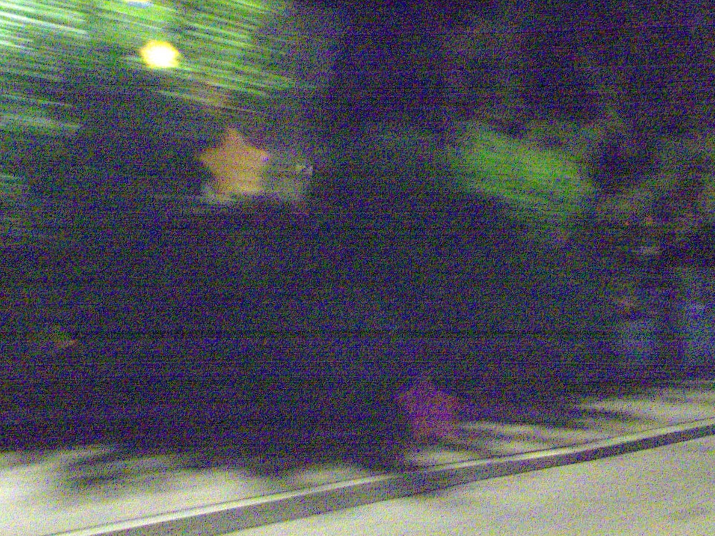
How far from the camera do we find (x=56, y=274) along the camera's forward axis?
501 cm

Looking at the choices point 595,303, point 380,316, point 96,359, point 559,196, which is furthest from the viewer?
point 595,303

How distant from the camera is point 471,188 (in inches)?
272

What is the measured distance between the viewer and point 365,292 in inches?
256

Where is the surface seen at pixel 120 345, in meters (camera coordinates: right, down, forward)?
(-2.11, 0.67, 5.25)

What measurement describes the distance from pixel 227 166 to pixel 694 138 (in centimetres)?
771

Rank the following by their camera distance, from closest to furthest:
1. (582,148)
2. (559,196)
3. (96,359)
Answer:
(96,359) < (559,196) < (582,148)

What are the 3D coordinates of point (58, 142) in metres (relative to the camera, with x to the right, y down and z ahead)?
(-2.44, -0.98, 4.81)

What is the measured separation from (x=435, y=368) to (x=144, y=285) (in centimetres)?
342

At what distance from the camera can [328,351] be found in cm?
629

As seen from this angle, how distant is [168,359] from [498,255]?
414 centimetres

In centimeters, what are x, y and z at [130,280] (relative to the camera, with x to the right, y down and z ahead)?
(-201, 11, 523)

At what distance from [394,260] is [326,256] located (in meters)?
0.82

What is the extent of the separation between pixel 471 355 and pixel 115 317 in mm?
4134

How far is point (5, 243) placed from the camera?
16.7 feet

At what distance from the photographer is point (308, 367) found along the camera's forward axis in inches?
242

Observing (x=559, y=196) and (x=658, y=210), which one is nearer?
(x=559, y=196)

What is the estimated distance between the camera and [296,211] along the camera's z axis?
241 inches

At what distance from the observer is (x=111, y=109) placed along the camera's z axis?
462cm

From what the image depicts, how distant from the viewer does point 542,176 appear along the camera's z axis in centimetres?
746

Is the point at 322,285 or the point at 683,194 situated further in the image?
the point at 683,194

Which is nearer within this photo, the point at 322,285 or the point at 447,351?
the point at 322,285

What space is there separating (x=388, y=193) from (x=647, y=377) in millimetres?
4507
